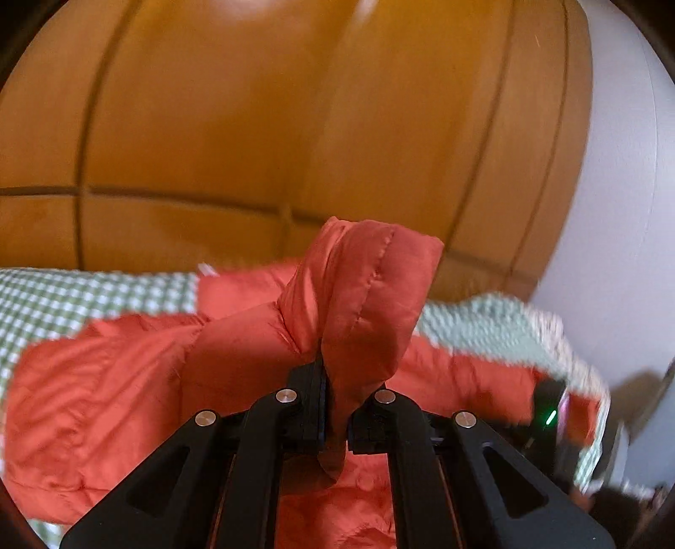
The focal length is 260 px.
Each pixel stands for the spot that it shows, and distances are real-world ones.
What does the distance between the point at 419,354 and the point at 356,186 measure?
0.339 m

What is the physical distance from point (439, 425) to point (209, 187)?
0.448m

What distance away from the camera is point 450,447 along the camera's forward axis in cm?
6.2

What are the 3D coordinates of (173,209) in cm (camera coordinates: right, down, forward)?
(-28.4, -13.1, 36.8)

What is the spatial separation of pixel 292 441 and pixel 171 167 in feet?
1.436

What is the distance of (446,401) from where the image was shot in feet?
1.134

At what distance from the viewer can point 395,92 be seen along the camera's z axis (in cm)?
42.2

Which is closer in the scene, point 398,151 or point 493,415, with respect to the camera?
point 493,415

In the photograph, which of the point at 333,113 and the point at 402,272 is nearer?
the point at 402,272

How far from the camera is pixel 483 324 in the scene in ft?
2.179

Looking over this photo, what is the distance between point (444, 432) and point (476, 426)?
1.1 cm

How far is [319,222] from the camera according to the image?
502mm

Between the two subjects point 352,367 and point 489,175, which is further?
point 489,175

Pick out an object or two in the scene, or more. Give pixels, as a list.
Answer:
- pale grey wall (624, 210)

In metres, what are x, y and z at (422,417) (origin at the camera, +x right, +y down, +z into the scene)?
(0.025, 0.039, 0.069)

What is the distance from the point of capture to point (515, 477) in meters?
0.043

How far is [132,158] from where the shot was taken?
28.8 centimetres

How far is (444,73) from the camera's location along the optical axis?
431 millimetres
